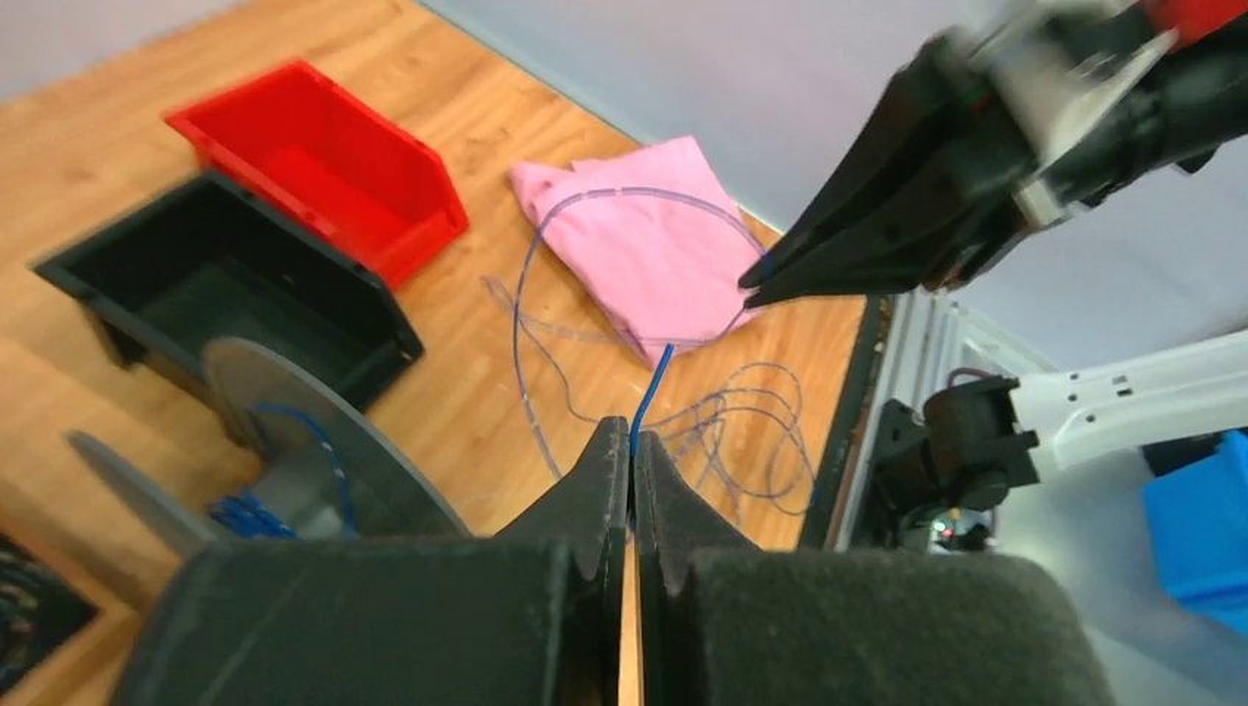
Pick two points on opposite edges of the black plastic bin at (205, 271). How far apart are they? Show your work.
Real span: about 12.4 cm
Opposite edges: (179, 385), (288, 219)
Apparent span = sqrt((288 - 179)^2 + (385 - 219)^2) = 199 px
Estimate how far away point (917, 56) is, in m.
0.223
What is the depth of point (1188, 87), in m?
0.222
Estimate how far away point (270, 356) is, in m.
0.259
